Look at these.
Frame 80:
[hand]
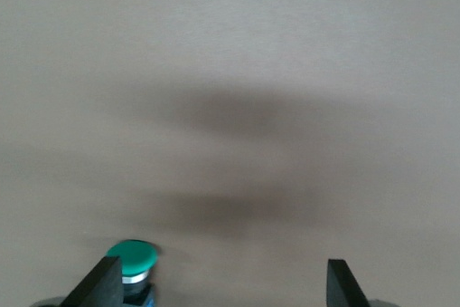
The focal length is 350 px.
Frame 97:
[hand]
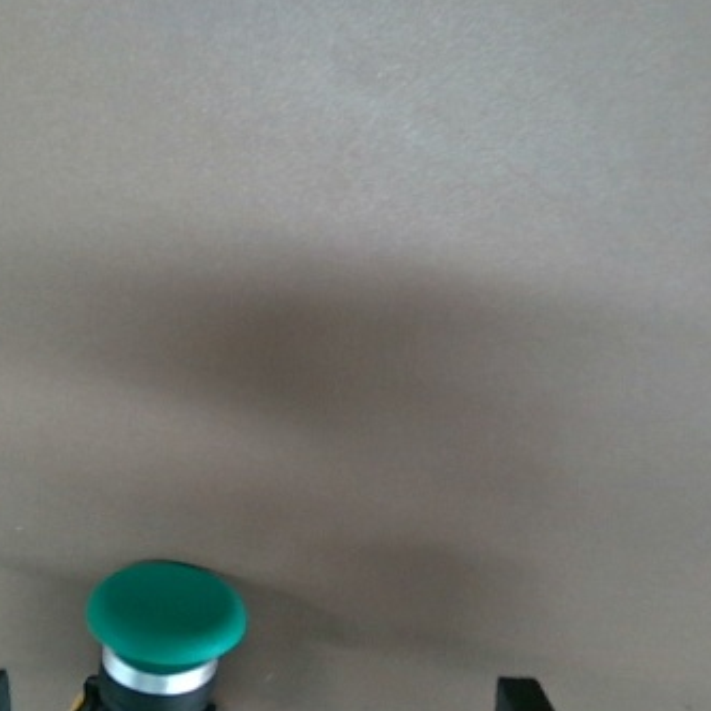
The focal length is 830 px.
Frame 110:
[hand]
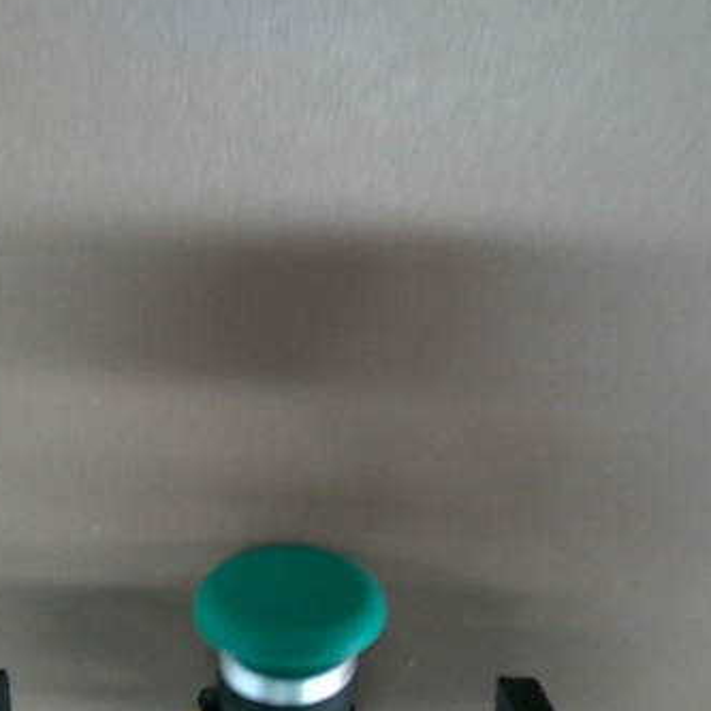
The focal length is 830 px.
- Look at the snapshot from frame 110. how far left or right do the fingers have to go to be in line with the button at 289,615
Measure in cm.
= 0.6 to the right
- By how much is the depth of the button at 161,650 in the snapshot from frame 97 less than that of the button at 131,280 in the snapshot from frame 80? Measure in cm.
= 7.3
